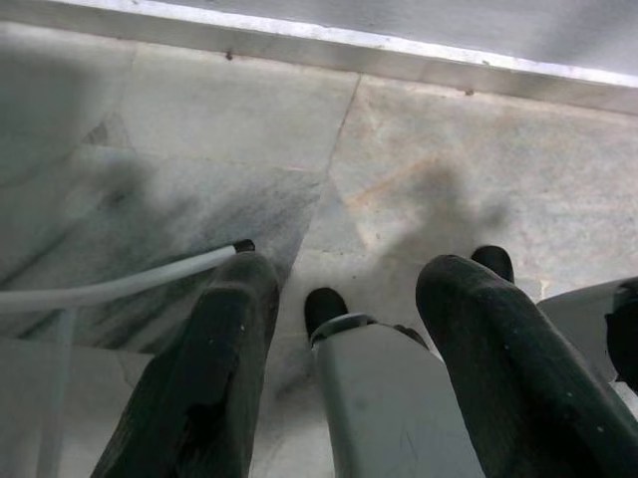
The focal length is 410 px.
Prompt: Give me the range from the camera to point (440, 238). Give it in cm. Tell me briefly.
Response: Depth: 65.7 cm.

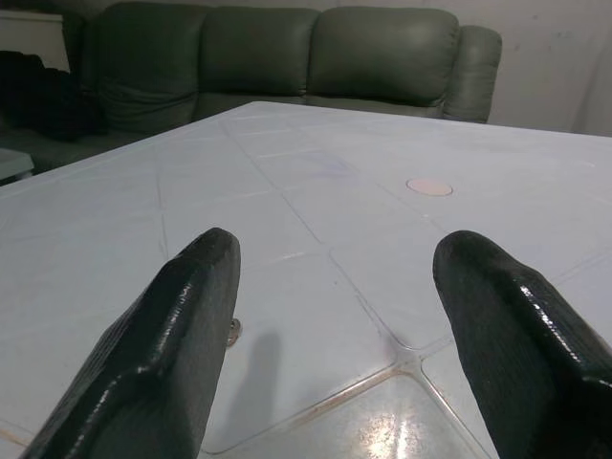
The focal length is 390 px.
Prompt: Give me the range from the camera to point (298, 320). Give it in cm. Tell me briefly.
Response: Depth: 21.9 cm.

